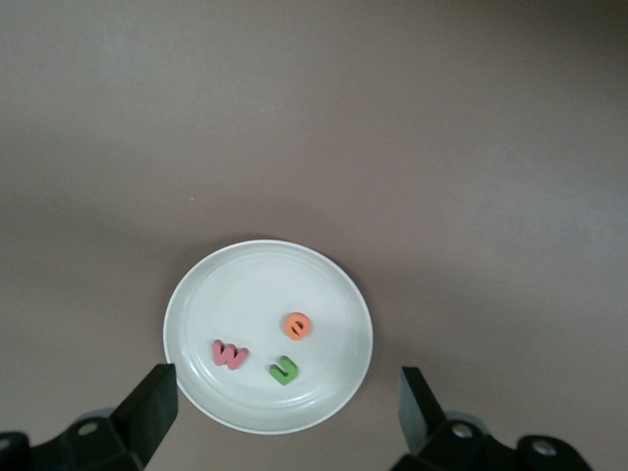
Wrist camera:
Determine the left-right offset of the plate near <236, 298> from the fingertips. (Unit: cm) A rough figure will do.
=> 7cm to the left
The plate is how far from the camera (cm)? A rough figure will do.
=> 37cm
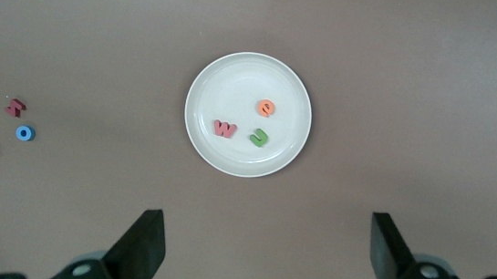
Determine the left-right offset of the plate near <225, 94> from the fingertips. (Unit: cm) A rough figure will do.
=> 10cm to the left
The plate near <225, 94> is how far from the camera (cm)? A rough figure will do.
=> 57cm
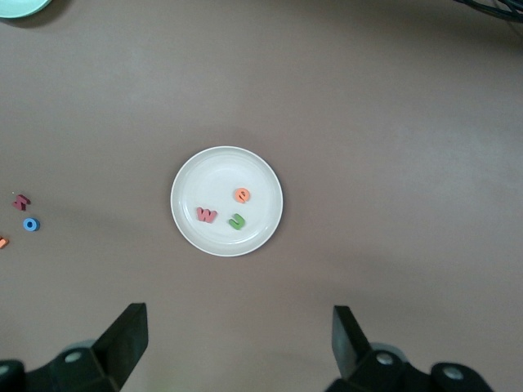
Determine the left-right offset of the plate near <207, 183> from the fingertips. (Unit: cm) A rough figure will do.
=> 9cm to the left
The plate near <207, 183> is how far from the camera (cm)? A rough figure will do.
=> 58cm
